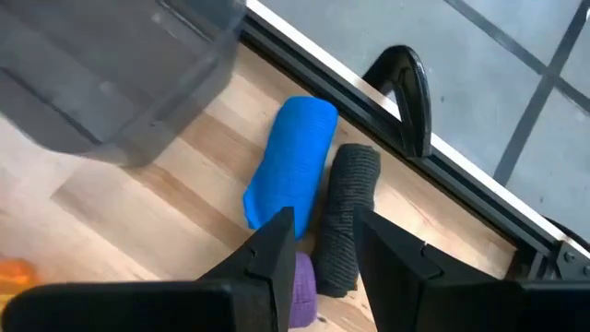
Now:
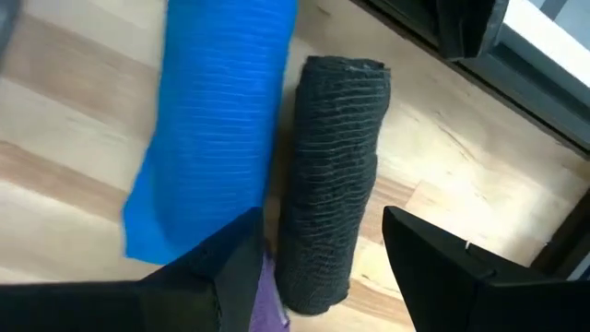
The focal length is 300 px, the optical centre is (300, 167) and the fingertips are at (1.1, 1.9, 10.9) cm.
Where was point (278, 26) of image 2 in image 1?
[327, 128]
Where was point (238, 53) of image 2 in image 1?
[308, 134]
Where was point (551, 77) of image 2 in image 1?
[463, 176]
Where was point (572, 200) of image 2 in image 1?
[502, 267]
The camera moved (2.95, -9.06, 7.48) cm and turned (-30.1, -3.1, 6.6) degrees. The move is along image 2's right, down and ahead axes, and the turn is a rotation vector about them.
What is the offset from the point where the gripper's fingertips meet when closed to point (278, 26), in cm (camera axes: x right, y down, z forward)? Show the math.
Match in image 1: (327, 128)
Lens distortion: small
Corrected for the turn = (327, 128) rotated by (30.1, 3.1, -6.6) degrees = (336, -69)
Shift in y = -69 - 26 = -95 px
Pixels from centre = -69 - 167 = -236 px
Depth = (focal length * move down - pixels from centre * move ahead) / shift = (300 * (-9.06) - (-236) * 7.48) / (-95) = (-2718 - (-1765.28)) / (-95) = -952.72 / (-95) = 10.0 cm
Right of the camera = (x - centre x) * depth / focal length = (278 - 300) * 10.0 / 300 = -0.7 cm
Down from the camera = (y - centre y) * depth / focal length = (26 - 167) * 10.0 / 300 = -4.7 cm
Offset = (right, down, depth) - fingertips = (-0.7, -4.7, 10.0) - (1.1, 1.9, 10.9) = (-1.8, -6.6, -0.9) cm
Between the fingers? no
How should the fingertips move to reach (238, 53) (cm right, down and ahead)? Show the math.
Match in image 1: (308, 134)
Lens distortion: small
Corrected for the turn = (308, 134) rotated by (30.1, 3.1, -6.6) degrees = (313, -56)
Shift in y = -56 - 53 = -109 px
Pixels from centre = -56 - 167 = -223 px
Depth = (focal length * move down - pixels from centre * move ahead) / shift = (300 * (-9.06) - (-223) * 7.48) / (-109) = (-2718 - (-1668.04)) / (-109) = -1049.96 / (-109) = 9.6 cm
Right of the camera = (x - centre x) * depth / focal length = (238 - 300) * 9.6 / 300 = -2.0 cm
Down from the camera = (y - centre y) * depth / focal length = (53 - 167) * 9.6 / 300 = -3.6 cm
Offset = (right, down, depth) - fingertips = (-2.0, -3.6, 9.6) - (1.1, 1.9, 10.9) = (-3.1, -5.5, -1.3) cm
Between the fingers? no
